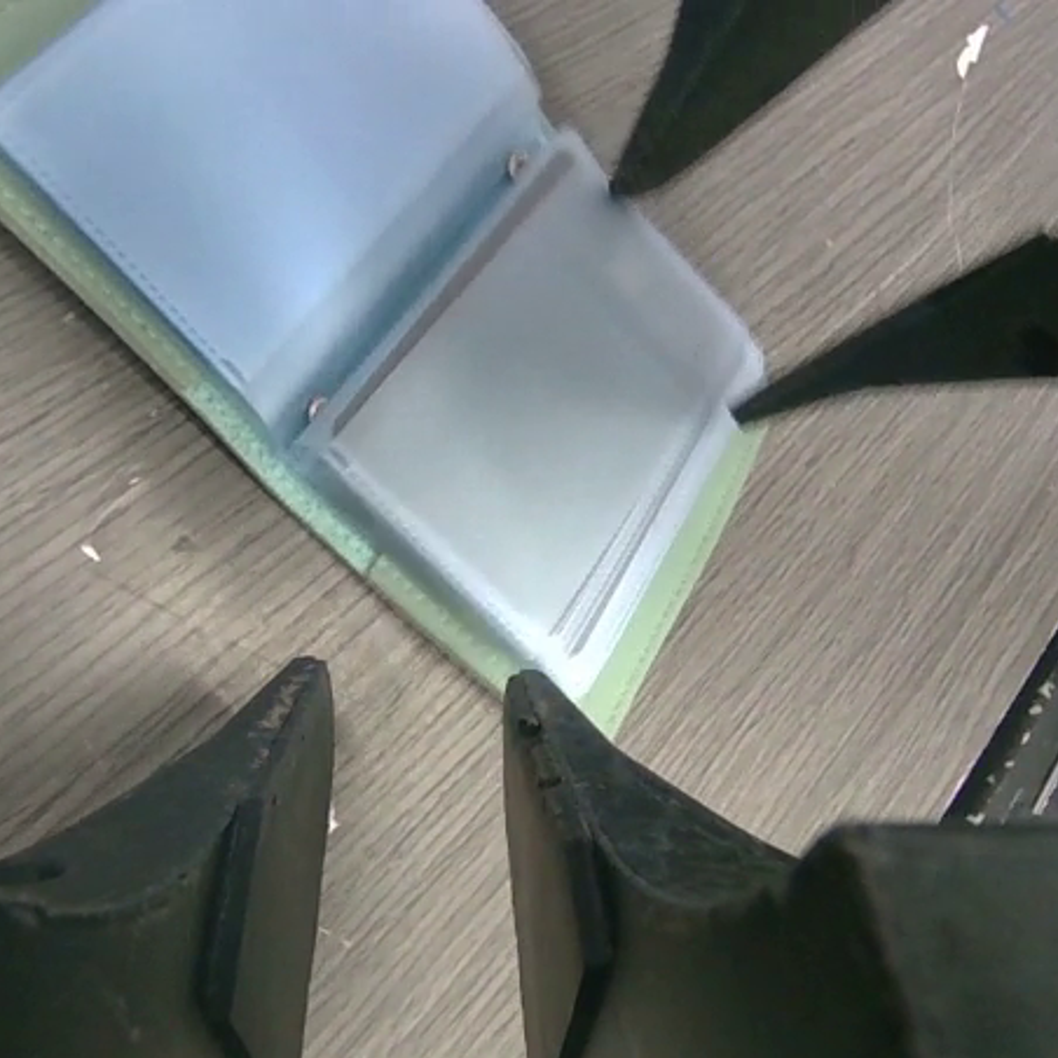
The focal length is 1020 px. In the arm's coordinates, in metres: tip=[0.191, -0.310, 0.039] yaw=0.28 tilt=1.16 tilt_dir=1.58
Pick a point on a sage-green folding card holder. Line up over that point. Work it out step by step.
Sage-green folding card holder: pixel (282, 169)
Spot straight below the gripper: (332, 702)
Offset right in the picture ~ -0.019 m
Offset up in the picture ~ 0.085 m
Picture right, in the arm's axes = (cos(yaw), sin(yaw)) = (cos(0.28), sin(0.28)) = (0.961, 0.276)
Picture up, in the arm's axes = (-sin(yaw), cos(yaw)) = (-0.276, 0.961)
Move = offset right * picture right + offset up * picture up = -0.019 * (0.961, 0.276) + 0.085 * (-0.276, 0.961) = (-0.042, 0.076) m
Target = tip + move = (0.191, -0.310) + (-0.042, 0.076) = (0.149, -0.234) m
Distance to move = sqrt((-0.042)**2 + 0.076**2) = 0.087 m
Lined up to begin with (within 0.02 m)? 0.087 >= 0.02, so no
